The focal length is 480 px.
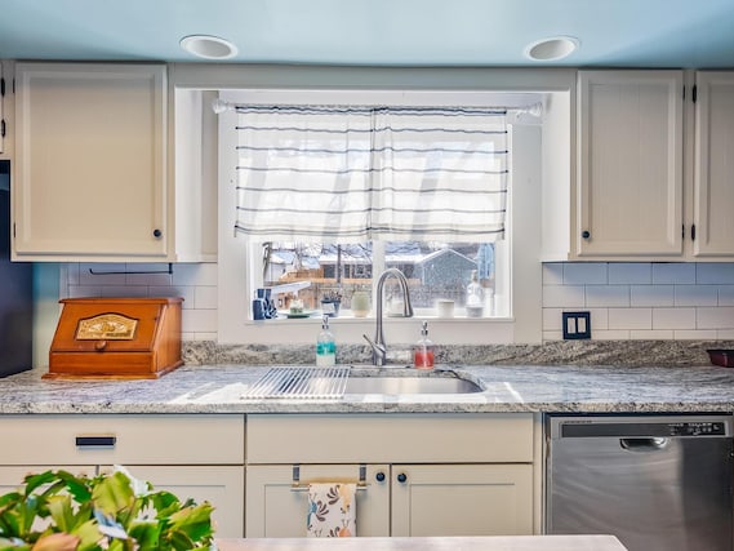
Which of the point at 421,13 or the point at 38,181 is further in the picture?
the point at 38,181

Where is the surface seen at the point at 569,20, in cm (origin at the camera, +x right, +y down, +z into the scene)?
(67, -85, 158)

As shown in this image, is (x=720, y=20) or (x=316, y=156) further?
(x=316, y=156)

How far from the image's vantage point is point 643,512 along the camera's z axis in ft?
4.89

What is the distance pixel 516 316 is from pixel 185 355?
150cm

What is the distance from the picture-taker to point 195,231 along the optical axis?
2.08 m

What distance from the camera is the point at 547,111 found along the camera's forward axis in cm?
210

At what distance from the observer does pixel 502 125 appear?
7.24 ft

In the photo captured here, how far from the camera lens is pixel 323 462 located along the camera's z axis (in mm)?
1523

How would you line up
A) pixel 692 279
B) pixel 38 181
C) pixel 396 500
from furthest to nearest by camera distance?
pixel 692 279
pixel 38 181
pixel 396 500

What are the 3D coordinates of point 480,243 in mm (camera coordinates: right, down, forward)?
(548, -155, 2305)

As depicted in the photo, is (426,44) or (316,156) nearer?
(426,44)

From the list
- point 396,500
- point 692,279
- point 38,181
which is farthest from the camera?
point 692,279

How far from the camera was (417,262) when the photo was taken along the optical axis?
2306 millimetres

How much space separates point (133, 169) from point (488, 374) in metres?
1.60

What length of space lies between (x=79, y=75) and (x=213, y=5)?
2.27 feet

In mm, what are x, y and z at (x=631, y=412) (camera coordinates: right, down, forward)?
(827, 428, 1491)

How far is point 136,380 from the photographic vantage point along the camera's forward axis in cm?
180

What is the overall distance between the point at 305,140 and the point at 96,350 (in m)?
1.23

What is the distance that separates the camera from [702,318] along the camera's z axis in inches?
85.5

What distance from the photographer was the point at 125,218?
1.84 m

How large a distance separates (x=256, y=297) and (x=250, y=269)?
0.13 meters

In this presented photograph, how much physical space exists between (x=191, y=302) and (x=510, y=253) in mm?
1469
